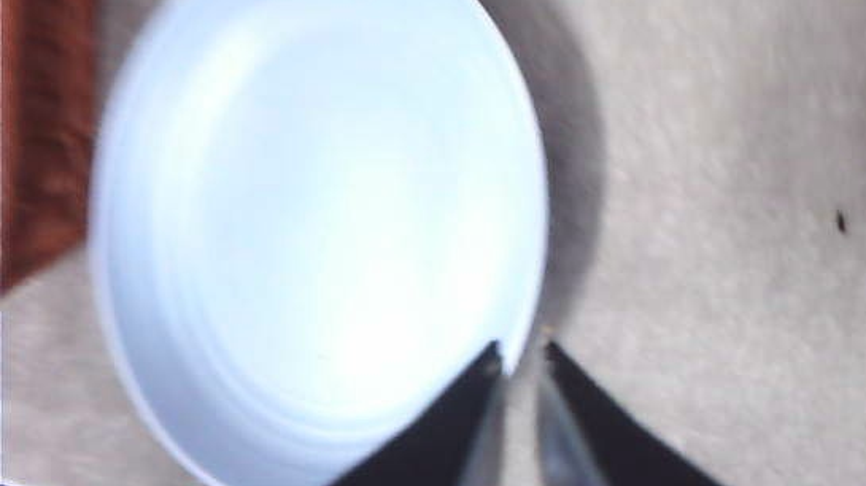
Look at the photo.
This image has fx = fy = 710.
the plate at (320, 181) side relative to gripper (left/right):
Left
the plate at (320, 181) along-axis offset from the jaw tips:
0.148 m
